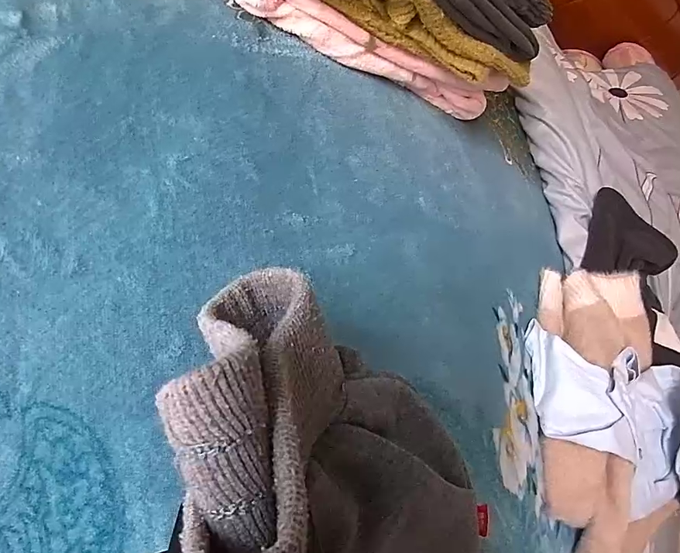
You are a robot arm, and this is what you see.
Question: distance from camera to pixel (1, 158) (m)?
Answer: I'd say 0.147 metres.

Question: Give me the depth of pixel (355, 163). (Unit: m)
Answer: 0.307 metres, roughly.

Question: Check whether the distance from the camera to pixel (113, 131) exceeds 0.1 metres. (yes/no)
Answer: Yes.

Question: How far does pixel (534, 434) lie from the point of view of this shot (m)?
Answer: Approximately 0.397 metres.

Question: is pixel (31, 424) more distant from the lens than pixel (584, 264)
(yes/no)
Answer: No.

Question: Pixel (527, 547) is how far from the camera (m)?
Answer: 0.342 metres or so.

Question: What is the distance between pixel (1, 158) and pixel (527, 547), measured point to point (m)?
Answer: Approximately 0.448 metres.

